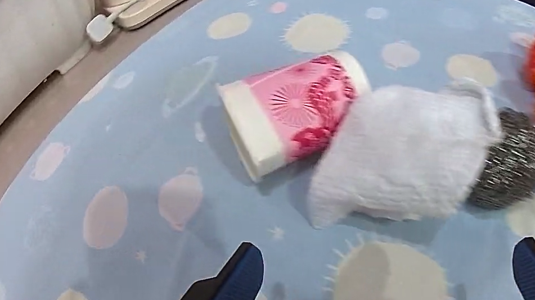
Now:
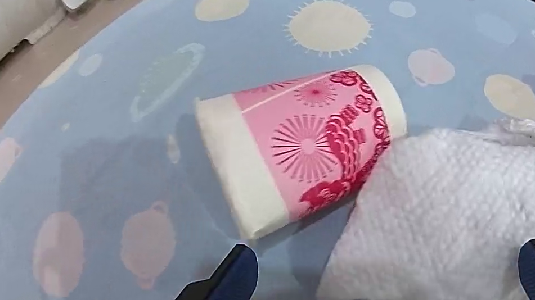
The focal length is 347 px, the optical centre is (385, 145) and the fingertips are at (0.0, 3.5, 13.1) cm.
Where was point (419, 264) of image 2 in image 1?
[371, 169]
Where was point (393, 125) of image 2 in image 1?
[358, 87]
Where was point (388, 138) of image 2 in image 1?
[354, 96]
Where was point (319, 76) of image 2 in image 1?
[304, 61]
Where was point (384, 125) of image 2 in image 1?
[351, 88]
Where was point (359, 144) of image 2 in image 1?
[333, 101]
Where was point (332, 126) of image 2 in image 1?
[312, 89]
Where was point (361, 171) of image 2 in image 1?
[336, 121]
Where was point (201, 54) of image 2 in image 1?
[216, 63]
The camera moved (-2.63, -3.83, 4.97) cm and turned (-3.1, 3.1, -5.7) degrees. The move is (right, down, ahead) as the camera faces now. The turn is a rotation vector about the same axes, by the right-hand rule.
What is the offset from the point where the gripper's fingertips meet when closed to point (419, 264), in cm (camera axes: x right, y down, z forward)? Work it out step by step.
In image 1: (371, 169)
Lens distortion: small
Corrected for the turn = (371, 169) rotated by (3.1, -3.1, 5.7) degrees = (351, 148)
Shift in y = 148 - 264 = -116 px
Pixels from centre = 148 - 145 = 3 px
Depth = (focal length · move down - pixels from centre · move ahead) / shift = (347 · (-3.83) - 3 · 4.97) / (-116) = (-1329.01 - 14.91) / (-116) = -1343.92 / (-116) = 11.6 cm
Right of the camera ≈ 1.2 cm
Down from the camera ≈ 4.2 cm
Offset = (right, down, depth) - fingertips = (1.2, 4.2, 11.6) - (0.0, 3.5, 13.1) = (1.2, 0.7, -1.5) cm
Between the fingers? yes
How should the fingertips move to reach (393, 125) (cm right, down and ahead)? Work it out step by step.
In image 1: (358, 87)
Lens distortion: small
Corrected for the turn = (358, 87) rotated by (3.1, -3.1, 5.7) degrees = (346, 64)
Shift in y = 64 - 125 = -61 px
Pixels from centre = 64 - 145 = -81 px
Depth = (focal length · move down - pixels from centre · move ahead) / shift = (347 · (-3.83) - (-81) · 4.97) / (-61) = (-1329.01 - (-402.57)) / (-61) = -926.44 / (-61) = 15.2 cm
Right of the camera = (x - centre x) · depth / focal length = (393 - 385) · 15.2 / 347 = 0.4 cm
Down from the camera = (y - centre y) · depth / focal length = (125 - 145) · 15.2 / 347 = -0.9 cm
Offset = (right, down, depth) - fingertips = (0.4, -0.9, 15.2) - (0.0, 3.5, 13.1) = (0.4, -4.4, 2.1) cm
Between the fingers? no
